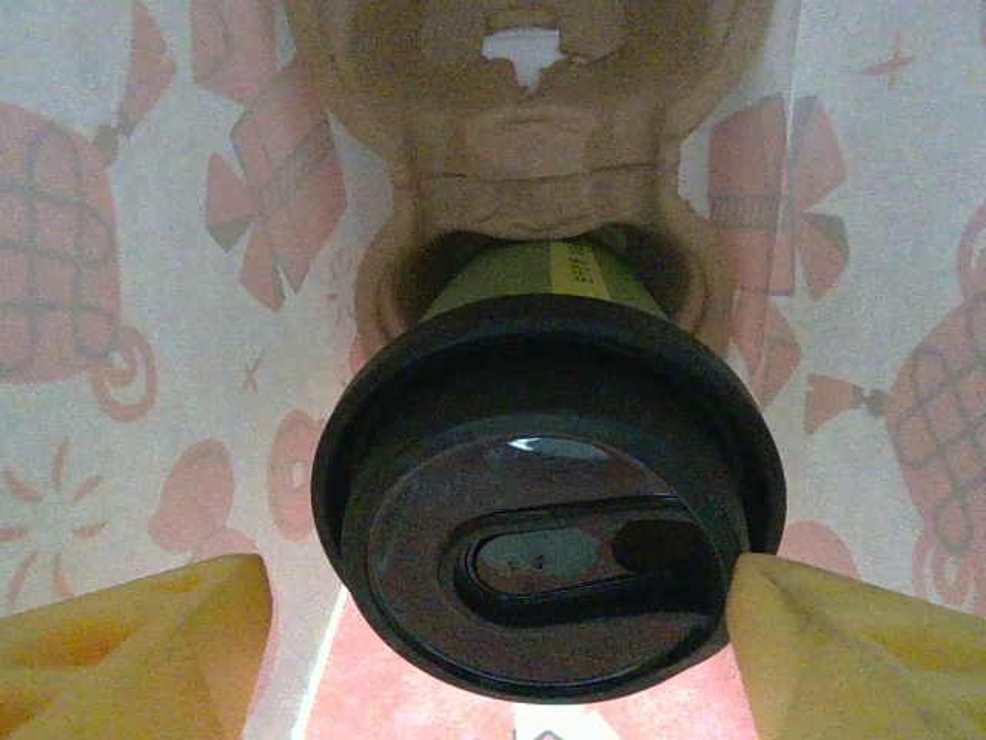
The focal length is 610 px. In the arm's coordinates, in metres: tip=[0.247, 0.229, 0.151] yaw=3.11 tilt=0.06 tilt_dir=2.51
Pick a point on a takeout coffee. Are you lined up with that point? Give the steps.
Takeout coffee: at (547, 524)
Going straight down, the gripper lands at: (496, 546)
Gap right in the picture: about 0.009 m
Gap up in the picture: about 0.007 m
Picture right, in the arm's axes = (cos(yaw), sin(yaw)) = (cos(3.11), sin(3.11)) = (-1.000, 0.032)
Picture up, in the arm's axes = (-sin(yaw), cos(yaw)) = (-0.032, -1.000)
Move = gap right * picture right + gap up * picture up = 0.009 * (-1.000, 0.032) + 0.007 * (-0.032, -1.000) = (-0.009, -0.007) m
Goal = tip + move = (0.247, 0.229) + (-0.009, -0.007) = (0.238, 0.222) m
Length of the move = sqrt((-0.009)^2 + (-0.007)^2) = 0.011 m
Lined up (within 0.02 m)? 0.011 < 0.02, so yes
